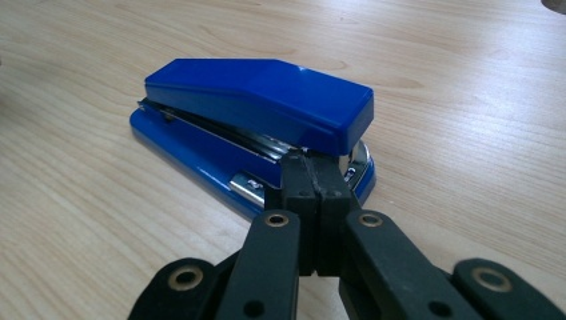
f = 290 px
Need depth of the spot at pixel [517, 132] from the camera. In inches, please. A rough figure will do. 6 in
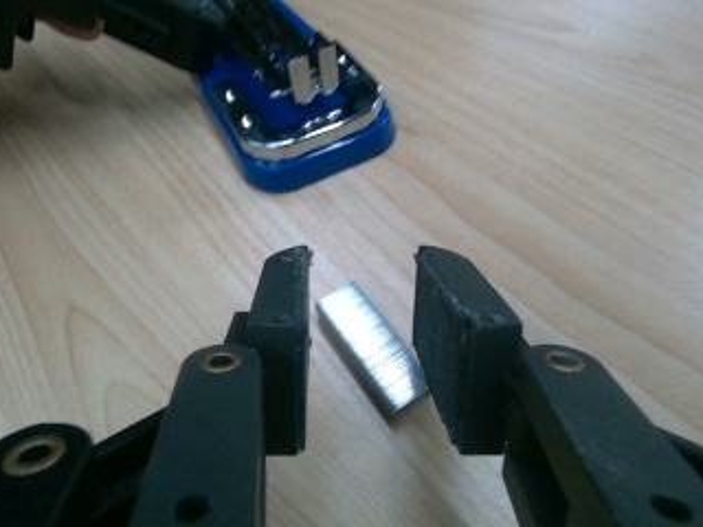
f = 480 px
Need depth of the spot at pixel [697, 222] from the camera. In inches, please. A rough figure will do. 6 in
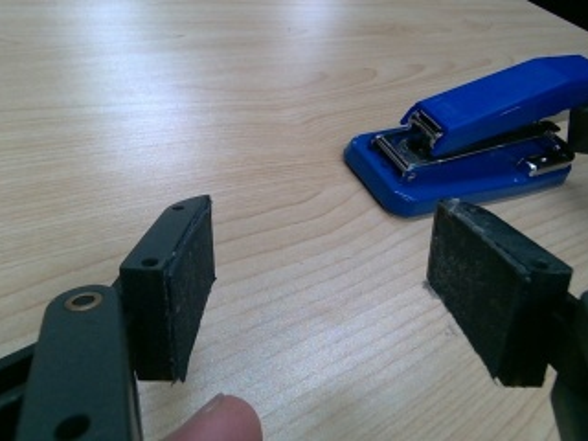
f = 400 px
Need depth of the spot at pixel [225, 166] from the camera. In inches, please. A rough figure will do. 7 in
